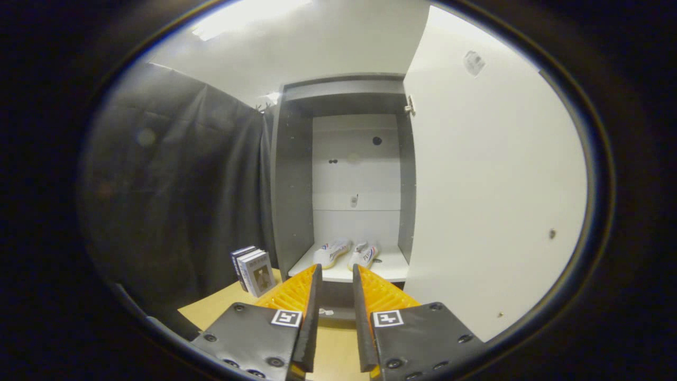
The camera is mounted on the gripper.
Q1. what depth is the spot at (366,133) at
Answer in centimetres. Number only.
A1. 62.9

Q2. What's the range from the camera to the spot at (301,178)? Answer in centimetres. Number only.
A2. 55.2

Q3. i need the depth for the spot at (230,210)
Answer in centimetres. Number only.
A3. 78.9

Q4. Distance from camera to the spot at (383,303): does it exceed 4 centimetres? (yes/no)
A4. Yes.

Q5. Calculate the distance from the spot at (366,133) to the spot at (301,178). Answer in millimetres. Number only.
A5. 323

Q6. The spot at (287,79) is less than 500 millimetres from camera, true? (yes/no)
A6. No.

